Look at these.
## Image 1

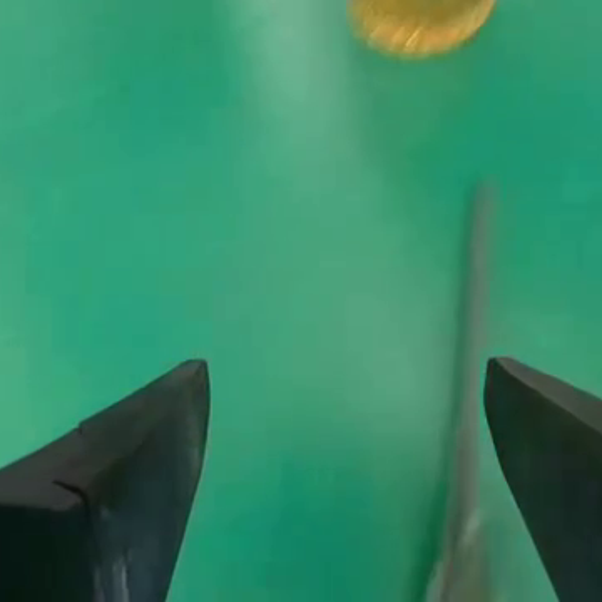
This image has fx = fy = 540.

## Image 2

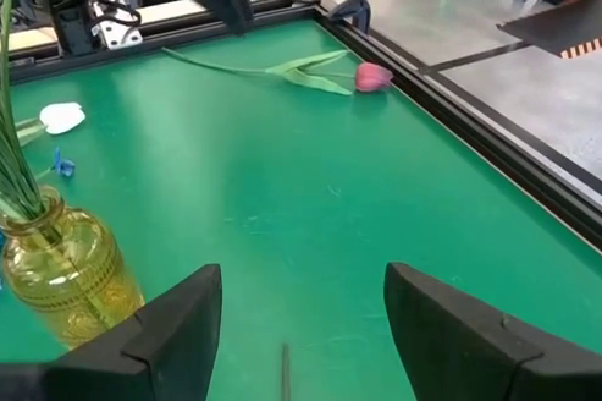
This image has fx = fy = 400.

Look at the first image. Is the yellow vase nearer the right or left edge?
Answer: right
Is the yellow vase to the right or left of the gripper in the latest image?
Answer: left
